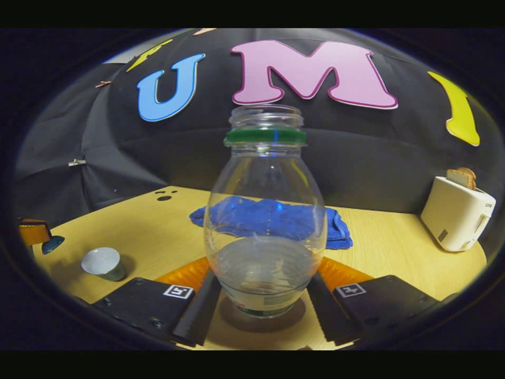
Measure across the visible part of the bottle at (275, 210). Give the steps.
Actual size ~ 6.0 cm
Endpoints: (204, 215), (324, 207)
Apparent size = sqrt((324 - 204)**2 + (215 - 207)**2) = 120 px
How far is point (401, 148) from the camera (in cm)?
28.9
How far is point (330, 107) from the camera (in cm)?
30.7
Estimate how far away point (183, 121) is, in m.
0.437
